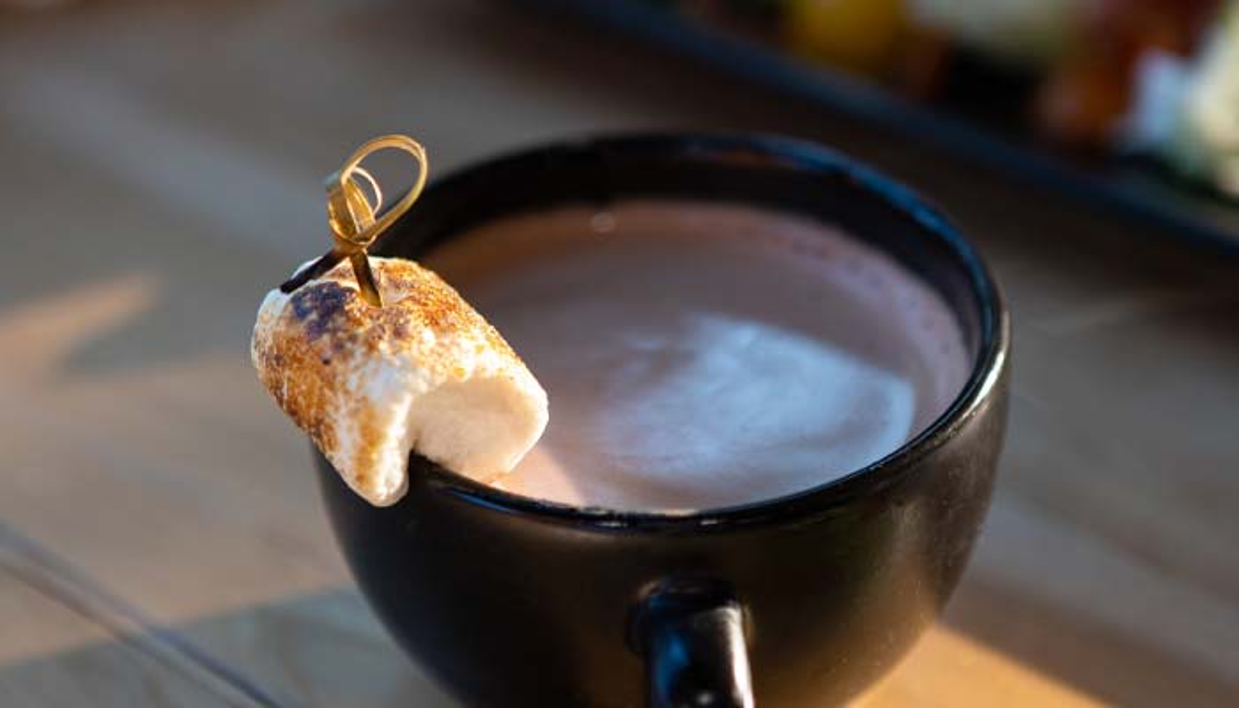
**Question:** So how far away from us is the toasted marshmallow located at (397, 379) in this picture? A rough figure will do.
**Answer:** 32 centimeters

**Question:** So how far away from us is the hot chocolate located at (705, 349) in this picture? A rough figure will do.
**Answer:** 40 centimeters

**Question:** So how far away from us is the mug rim located at (813, 494) in this picture? A rough figure will do.
**Answer:** 32 centimeters

**Question:** So how far away from us is the point at (815, 314) in this picture? A rough figure will do.
**Answer:** 41 centimeters

